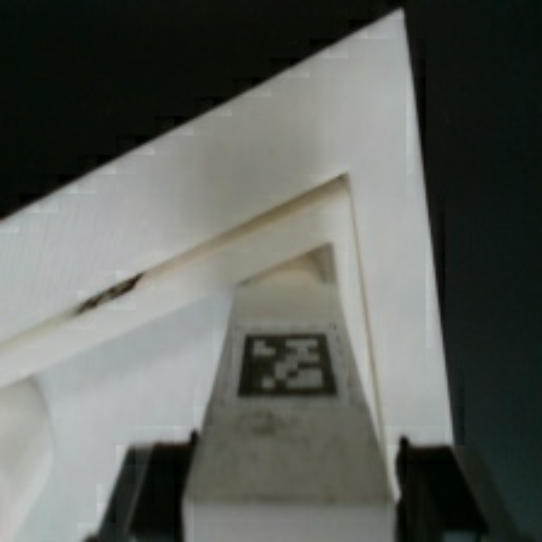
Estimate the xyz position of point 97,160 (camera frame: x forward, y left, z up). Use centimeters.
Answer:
(13.8, 6.3, 2.1)

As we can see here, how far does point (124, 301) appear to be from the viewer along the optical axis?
0.119 metres

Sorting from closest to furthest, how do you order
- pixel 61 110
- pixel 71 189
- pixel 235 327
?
1. pixel 235 327
2. pixel 71 189
3. pixel 61 110

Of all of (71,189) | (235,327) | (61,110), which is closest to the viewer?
(235,327)

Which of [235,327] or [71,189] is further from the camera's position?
[71,189]

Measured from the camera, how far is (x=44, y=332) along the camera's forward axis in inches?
4.79

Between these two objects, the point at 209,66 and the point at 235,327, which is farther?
the point at 209,66

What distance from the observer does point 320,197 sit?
112mm

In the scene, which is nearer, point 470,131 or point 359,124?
point 359,124

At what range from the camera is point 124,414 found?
15.0 cm

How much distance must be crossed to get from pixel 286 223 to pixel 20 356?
0.089 metres

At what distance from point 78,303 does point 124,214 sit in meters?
0.023

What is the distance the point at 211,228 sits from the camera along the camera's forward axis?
0.374 feet

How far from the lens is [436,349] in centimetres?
11.6

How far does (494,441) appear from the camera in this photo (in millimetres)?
148

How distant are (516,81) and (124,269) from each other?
5.23 inches

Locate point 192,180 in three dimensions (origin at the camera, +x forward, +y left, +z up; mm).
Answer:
(112, 24, 14)

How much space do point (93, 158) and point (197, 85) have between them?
1.60 inches

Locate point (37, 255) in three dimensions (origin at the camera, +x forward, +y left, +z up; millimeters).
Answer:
(117, 72, 2)

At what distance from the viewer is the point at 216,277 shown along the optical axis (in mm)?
117

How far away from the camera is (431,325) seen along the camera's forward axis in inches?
4.53

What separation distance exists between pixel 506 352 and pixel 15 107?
0.608ft

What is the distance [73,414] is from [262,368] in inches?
4.25
